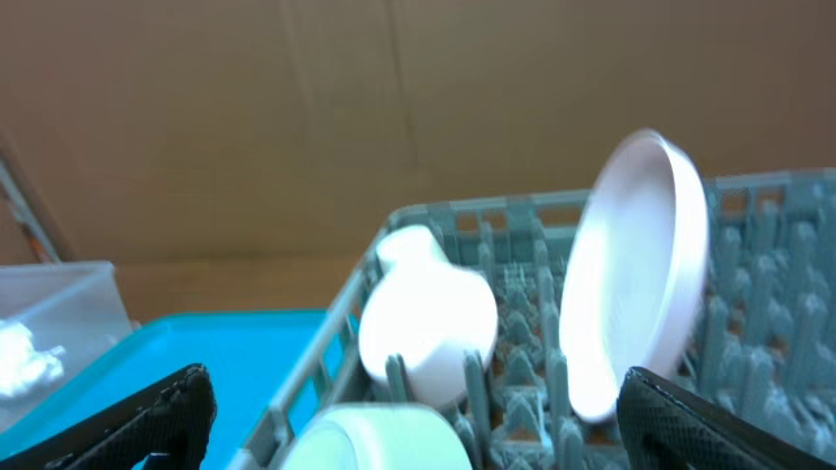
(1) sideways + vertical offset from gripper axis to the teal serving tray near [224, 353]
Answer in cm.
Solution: 22 cm left and 25 cm down.
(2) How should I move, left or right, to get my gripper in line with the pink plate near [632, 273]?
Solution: Right.
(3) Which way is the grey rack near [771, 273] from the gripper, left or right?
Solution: Right.
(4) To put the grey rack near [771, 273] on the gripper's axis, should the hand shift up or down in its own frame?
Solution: Down.
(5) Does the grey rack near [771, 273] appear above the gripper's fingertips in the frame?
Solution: Yes.
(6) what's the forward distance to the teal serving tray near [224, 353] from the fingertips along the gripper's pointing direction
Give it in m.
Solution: 0.30 m.
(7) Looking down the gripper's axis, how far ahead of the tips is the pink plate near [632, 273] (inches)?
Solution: 7 in.
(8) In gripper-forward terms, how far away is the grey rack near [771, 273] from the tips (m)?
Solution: 0.21 m.
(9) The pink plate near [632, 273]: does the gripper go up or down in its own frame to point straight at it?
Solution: Down.
